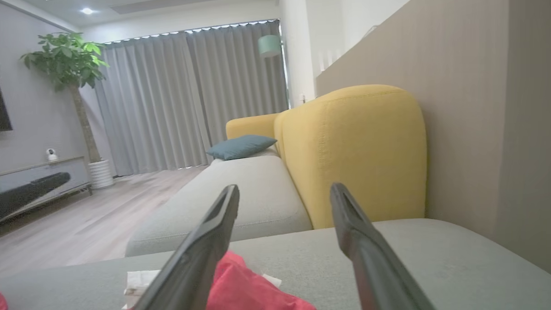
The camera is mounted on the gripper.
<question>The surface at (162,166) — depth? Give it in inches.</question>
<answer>150.5</answer>
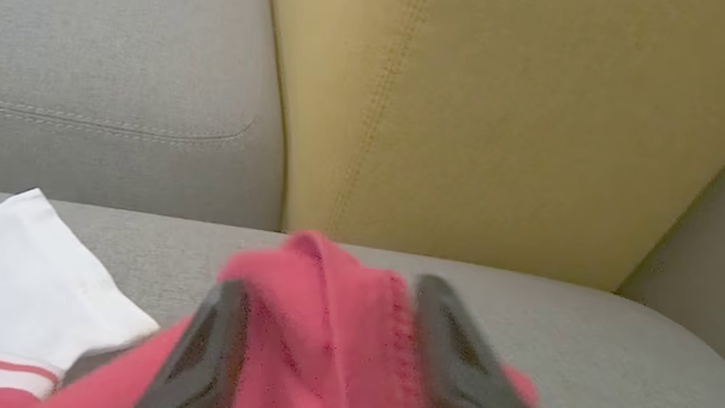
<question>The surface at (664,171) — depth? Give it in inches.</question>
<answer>17.8</answer>
